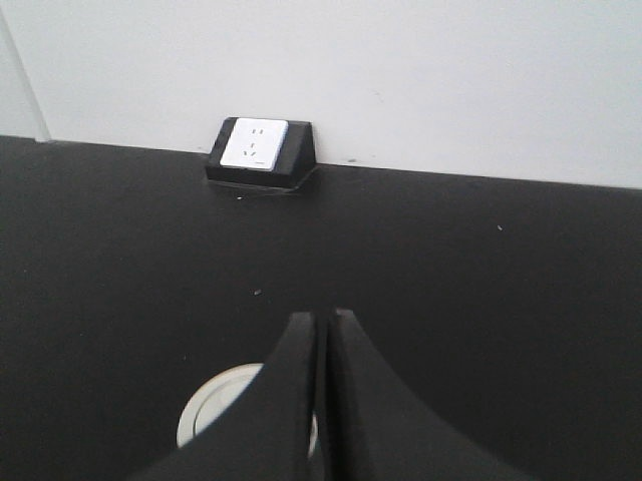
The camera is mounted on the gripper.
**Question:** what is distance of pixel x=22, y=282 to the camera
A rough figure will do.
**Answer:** About 0.58 m

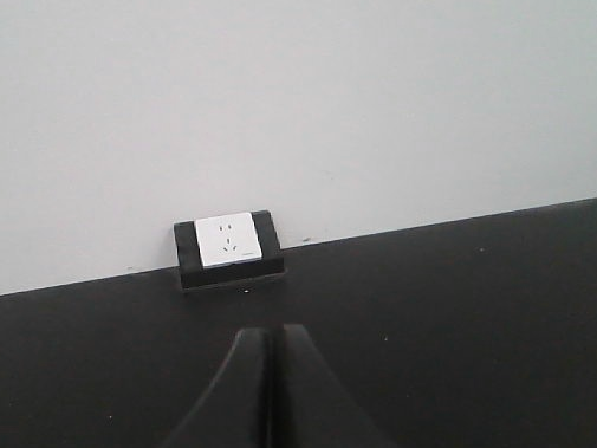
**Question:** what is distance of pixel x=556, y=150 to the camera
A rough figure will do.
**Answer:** About 0.99 m

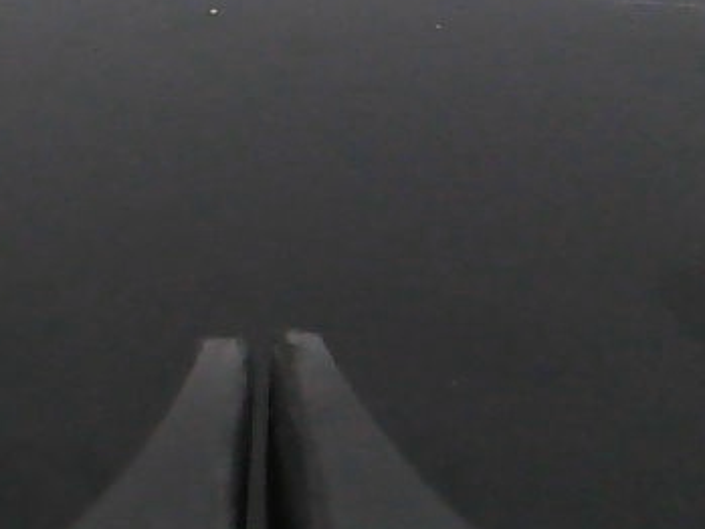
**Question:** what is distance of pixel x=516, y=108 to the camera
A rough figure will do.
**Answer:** About 0.62 m

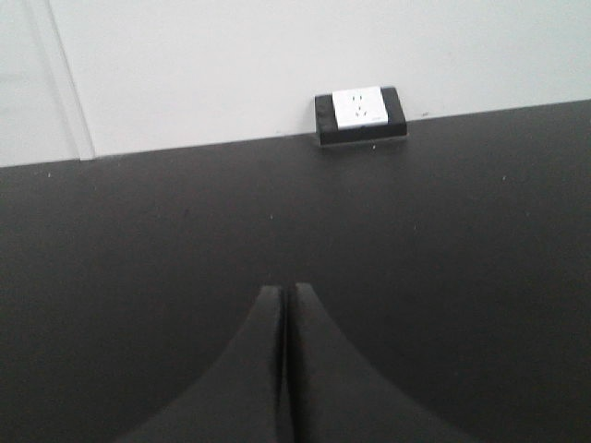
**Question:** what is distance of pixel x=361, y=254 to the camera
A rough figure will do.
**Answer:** About 0.45 m

